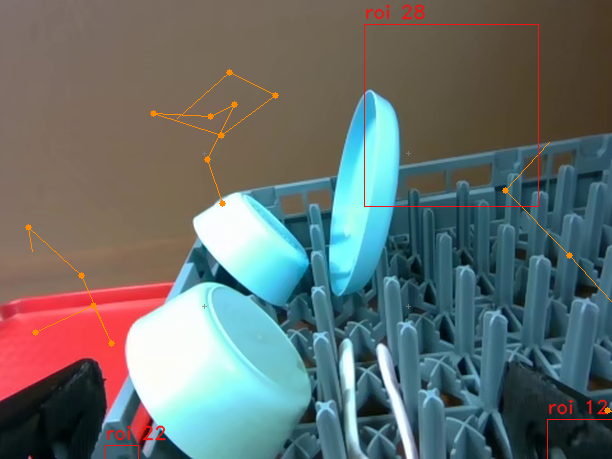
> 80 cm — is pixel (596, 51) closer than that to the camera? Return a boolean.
true
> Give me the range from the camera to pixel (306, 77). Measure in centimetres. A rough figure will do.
55 cm
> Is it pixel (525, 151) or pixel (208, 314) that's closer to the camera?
pixel (208, 314)
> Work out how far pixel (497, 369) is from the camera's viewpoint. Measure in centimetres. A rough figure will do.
26 cm
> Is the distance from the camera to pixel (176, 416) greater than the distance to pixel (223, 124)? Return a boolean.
false
